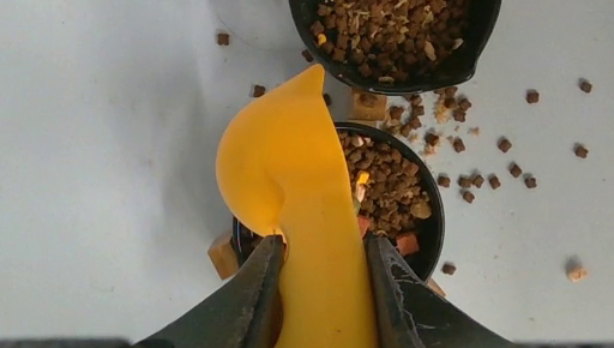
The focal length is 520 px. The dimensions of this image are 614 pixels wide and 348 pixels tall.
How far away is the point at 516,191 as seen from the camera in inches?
14.28

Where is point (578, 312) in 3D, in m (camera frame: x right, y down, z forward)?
(0.206, 0.105, 0.374)

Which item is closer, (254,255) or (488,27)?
(254,255)

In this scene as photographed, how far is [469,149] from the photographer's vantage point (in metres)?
0.358

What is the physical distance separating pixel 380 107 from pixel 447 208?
101mm

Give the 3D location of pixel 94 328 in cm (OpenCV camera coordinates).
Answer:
(-14.8, 10.8, 36.6)

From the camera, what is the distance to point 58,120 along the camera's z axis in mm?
349

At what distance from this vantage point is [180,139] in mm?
352

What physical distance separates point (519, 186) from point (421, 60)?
0.404ft

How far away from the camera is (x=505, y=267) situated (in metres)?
0.369

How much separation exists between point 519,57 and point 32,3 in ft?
1.063

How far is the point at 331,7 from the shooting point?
12.42 inches

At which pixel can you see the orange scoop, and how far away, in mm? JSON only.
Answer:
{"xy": [289, 154], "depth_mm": 163}

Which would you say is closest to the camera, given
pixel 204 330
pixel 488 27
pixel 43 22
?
pixel 204 330

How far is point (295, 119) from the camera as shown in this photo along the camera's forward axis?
17.5cm

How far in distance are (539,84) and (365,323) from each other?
0.302 metres

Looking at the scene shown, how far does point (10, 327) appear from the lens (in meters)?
0.365

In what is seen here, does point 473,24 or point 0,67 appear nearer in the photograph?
point 473,24
